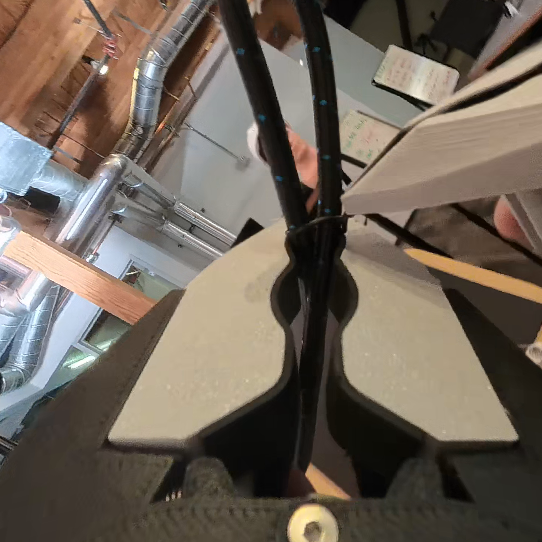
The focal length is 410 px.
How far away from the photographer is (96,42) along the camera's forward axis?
3.510 m

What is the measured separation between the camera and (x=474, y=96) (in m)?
0.095

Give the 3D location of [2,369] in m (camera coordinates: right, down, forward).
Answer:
(-2.032, 0.738, 3.446)

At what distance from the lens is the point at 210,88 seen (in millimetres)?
4720

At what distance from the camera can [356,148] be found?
1530mm

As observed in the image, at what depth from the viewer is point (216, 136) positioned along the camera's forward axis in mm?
4732

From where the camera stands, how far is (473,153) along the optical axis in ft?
0.260

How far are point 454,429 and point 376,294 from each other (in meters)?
0.034

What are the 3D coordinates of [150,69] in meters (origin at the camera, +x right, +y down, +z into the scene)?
(-0.894, -1.557, 3.142)

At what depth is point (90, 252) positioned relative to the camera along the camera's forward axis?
13.213 feet

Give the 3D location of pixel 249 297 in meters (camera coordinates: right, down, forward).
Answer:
(-0.004, 0.005, 0.093)

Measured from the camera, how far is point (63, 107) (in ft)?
12.277

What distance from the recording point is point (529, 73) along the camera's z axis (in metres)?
0.091
